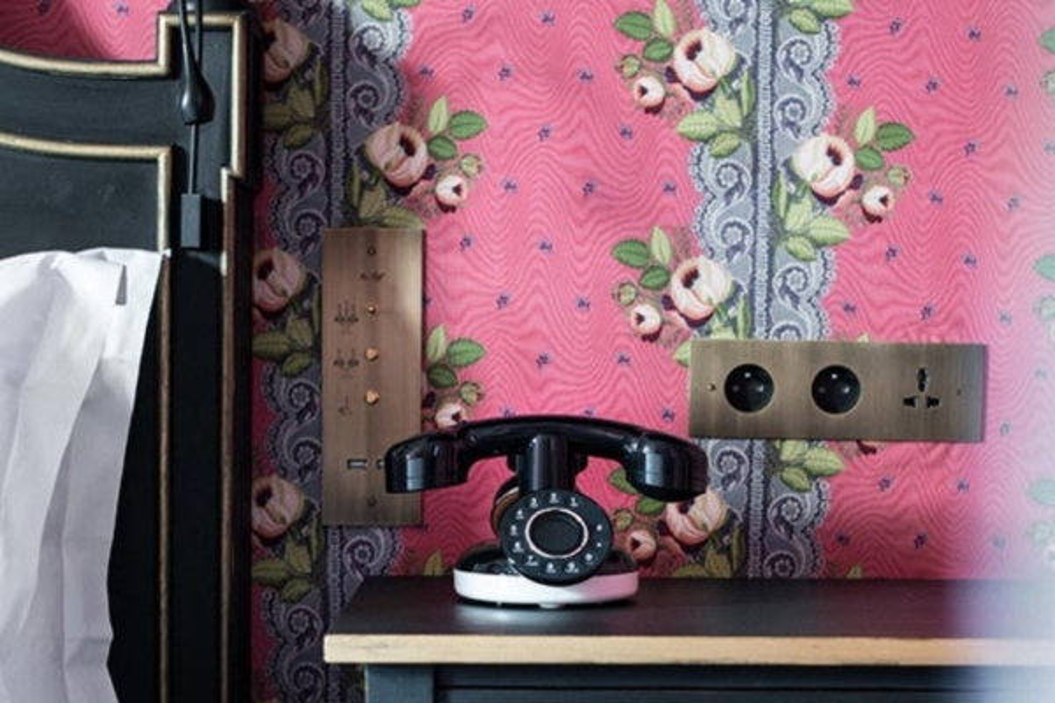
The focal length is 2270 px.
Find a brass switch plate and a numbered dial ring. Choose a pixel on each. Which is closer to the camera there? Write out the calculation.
Brass switch plate: pixel (368, 369), depth ≈ 176.8 cm
Numbered dial ring: pixel (556, 536), depth ≈ 154.6 cm
Comparison: 154.6 < 176.8
Closer to the camera: numbered dial ring
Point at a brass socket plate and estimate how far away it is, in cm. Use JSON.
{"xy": [876, 410], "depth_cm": 176.3}
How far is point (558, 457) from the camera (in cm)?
157.9
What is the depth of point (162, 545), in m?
1.70
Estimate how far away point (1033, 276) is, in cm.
177.4
